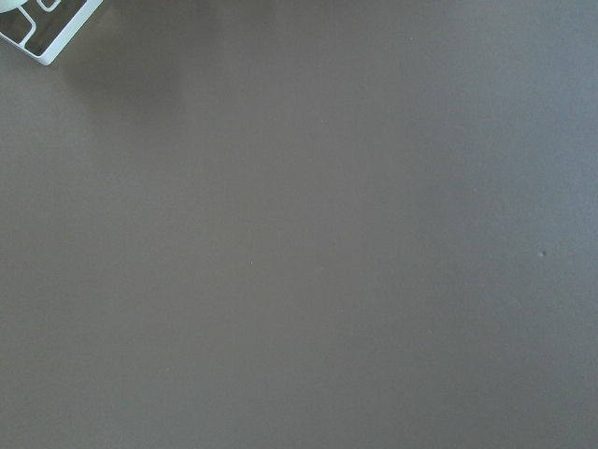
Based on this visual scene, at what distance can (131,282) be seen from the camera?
39.0 centimetres

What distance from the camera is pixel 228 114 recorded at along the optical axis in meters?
0.418

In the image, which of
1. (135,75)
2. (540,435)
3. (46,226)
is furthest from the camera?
(135,75)

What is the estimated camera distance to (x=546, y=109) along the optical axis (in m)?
0.418

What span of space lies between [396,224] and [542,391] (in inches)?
7.46

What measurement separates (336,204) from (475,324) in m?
0.162

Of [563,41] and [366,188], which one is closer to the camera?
[366,188]

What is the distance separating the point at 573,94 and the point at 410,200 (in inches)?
7.68

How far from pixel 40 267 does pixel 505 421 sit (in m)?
0.430

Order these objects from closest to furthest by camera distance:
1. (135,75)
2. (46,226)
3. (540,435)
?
(540,435)
(46,226)
(135,75)

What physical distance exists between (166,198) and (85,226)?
0.078 meters

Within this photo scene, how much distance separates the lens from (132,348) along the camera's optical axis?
0.380 metres

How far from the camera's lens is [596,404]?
0.371 metres

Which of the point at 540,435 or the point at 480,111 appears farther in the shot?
the point at 480,111

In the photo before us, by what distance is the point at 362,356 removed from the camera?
0.378m

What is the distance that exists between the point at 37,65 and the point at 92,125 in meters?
0.088

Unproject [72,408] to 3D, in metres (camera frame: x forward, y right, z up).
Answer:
(0.371, -0.195, -0.155)

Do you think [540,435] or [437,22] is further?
[437,22]

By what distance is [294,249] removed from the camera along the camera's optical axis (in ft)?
1.295

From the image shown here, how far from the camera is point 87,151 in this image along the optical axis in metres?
0.412

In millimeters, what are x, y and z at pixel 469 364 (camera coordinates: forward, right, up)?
(377, 147, -119)

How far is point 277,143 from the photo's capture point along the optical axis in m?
0.412

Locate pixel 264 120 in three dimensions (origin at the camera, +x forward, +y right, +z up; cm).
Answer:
(41.7, -3.3, 10.2)
